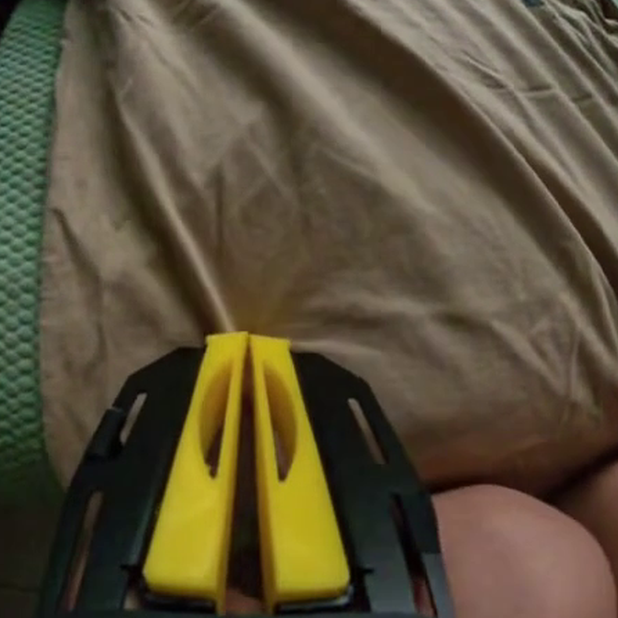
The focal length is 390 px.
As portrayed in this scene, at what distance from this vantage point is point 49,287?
167 millimetres

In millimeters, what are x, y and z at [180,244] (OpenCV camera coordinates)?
(-62, -33, 184)

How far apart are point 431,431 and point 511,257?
119 mm

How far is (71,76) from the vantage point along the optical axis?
0.19 m

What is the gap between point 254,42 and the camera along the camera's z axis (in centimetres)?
21.6

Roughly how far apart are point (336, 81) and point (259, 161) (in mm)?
82

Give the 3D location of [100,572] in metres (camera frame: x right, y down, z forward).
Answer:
(-0.036, 0.046, 0.051)

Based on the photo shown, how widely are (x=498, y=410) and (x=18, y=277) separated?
271 mm

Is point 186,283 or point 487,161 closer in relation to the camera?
point 186,283

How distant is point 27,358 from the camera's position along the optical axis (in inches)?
6.24

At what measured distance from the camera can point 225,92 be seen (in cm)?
21.2

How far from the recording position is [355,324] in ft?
0.65

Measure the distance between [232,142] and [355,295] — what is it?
10.9 centimetres

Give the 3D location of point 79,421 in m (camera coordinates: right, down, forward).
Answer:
(-0.112, 0.053, 0.163)

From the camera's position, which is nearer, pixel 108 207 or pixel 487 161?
pixel 108 207

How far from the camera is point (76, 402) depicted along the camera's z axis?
16.3cm

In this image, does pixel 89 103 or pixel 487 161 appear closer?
pixel 89 103

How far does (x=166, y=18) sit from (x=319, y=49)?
104mm

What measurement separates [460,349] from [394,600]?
16.7 centimetres

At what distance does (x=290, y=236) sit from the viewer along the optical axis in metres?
0.20

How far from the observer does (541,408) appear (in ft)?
0.70
